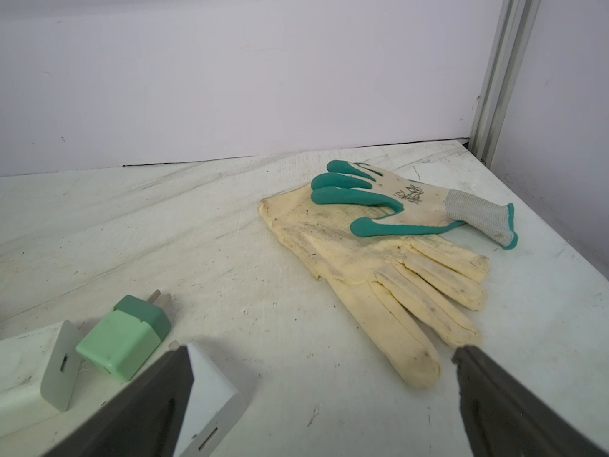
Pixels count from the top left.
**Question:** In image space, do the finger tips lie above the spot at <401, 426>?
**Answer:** Yes.

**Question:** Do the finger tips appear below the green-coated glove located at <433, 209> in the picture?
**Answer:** Yes.

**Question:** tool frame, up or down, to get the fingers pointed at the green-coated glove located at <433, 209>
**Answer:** In the tool frame, pointing straight at the green-coated glove located at <433, 209> requires the gripper to move down.

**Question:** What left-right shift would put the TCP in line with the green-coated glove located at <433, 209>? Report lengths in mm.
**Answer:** The lateral offset of the green-coated glove located at <433, 209> from the gripper fingertips is 127 millimeters right.

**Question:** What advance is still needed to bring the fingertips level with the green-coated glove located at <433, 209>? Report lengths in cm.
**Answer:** The remaining forward travel before the fingers are even with the green-coated glove located at <433, 209> is 21.9 centimeters.

